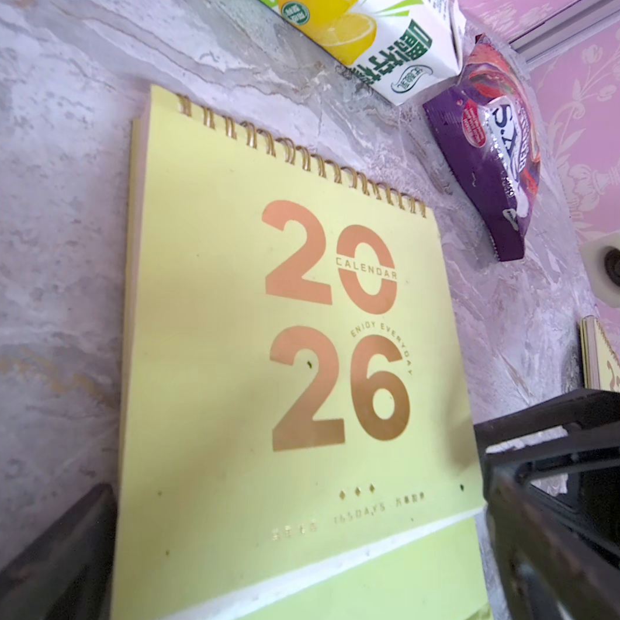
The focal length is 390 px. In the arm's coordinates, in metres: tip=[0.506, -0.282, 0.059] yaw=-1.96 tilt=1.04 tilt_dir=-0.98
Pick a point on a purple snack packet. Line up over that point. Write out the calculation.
Purple snack packet: pixel (480, 120)
Going straight down, the gripper lands at: (258, 491)
Error right in the image ~ 0.162 m
Error up in the image ~ 0.196 m
Image right, in the arm's axes = (cos(yaw), sin(yaw)) = (cos(-1.96), sin(-1.96)) = (-0.379, -0.925)
Image up, in the arm's axes = (-sin(yaw), cos(yaw)) = (0.925, -0.379)
Move = error right * image right + error up * image up = 0.162 * (-0.379, -0.925) + 0.196 * (0.925, -0.379) = (0.120, -0.224) m
Target = tip + move = (0.506, -0.282) + (0.120, -0.224) = (0.626, -0.506) m
Distance to move = sqrt(0.120**2 + (-0.224)**2) = 0.254 m
Lined up to begin with (within 0.02 m)? 0.254 >= 0.02, so no
